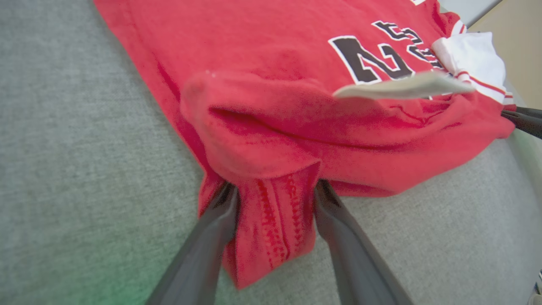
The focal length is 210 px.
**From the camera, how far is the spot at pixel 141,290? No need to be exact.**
Around 3 inches.

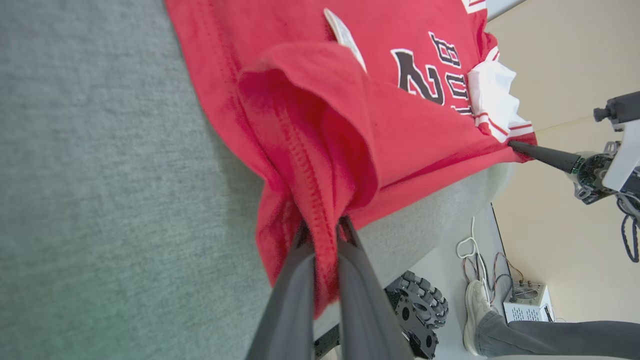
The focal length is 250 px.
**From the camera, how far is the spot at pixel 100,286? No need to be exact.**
Around 3 inches.

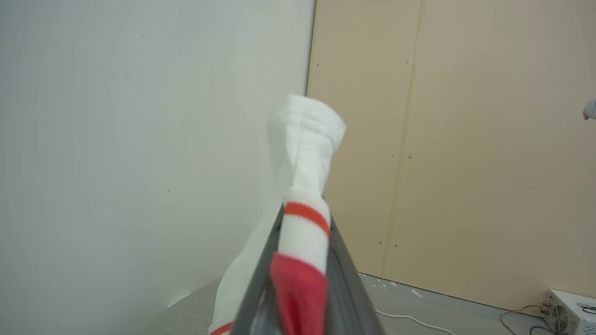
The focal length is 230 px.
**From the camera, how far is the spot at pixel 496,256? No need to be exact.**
Around 27 inches.

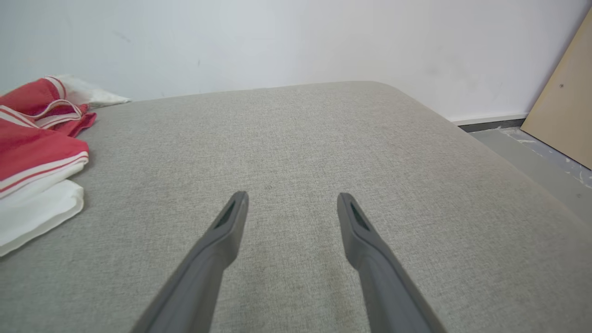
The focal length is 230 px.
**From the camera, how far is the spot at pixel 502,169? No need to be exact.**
Around 10 inches.

